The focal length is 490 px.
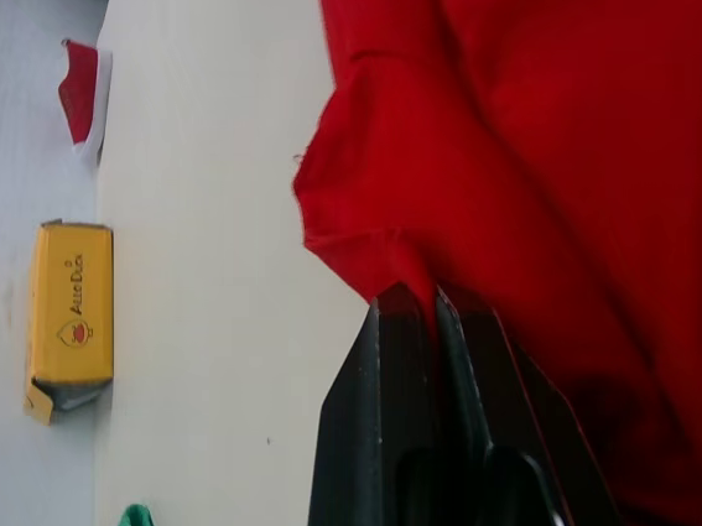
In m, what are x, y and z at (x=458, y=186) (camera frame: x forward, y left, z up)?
(0.100, -0.022, 0.016)

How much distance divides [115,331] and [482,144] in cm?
54.8

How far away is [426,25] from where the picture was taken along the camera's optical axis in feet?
0.401

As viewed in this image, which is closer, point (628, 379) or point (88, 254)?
point (628, 379)

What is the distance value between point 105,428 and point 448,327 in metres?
0.600

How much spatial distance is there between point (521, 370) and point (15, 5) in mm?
1040

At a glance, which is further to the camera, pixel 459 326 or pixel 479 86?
pixel 479 86

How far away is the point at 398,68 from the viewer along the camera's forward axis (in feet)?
0.394

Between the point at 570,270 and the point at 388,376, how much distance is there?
0.042 m

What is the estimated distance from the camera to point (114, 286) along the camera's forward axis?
0.572m

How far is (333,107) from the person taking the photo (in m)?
0.131

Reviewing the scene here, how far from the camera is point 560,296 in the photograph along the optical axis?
0.083 meters

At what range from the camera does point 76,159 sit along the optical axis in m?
0.757

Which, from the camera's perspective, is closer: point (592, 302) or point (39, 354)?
point (592, 302)

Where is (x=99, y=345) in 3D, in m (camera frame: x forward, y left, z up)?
(0.542, 0.276, -0.091)

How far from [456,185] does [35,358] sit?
55.6 cm

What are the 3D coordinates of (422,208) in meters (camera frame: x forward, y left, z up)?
(0.105, -0.016, 0.012)

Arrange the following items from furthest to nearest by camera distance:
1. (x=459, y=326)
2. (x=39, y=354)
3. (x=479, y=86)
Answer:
(x=39, y=354), (x=479, y=86), (x=459, y=326)

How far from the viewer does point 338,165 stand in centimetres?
13.1

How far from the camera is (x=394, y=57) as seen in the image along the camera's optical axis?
0.123m

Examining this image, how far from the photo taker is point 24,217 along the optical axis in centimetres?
68.6

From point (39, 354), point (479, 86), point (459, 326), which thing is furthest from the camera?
point (39, 354)

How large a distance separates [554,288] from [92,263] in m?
0.593
